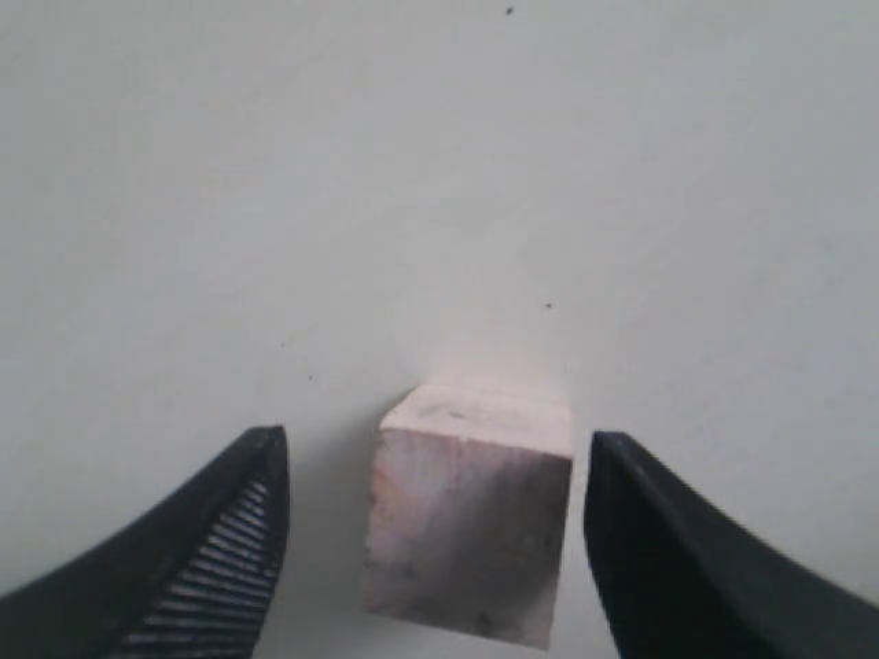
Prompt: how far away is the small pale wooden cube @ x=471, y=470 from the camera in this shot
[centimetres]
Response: 12.3 cm

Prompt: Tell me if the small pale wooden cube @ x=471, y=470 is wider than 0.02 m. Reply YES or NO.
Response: YES

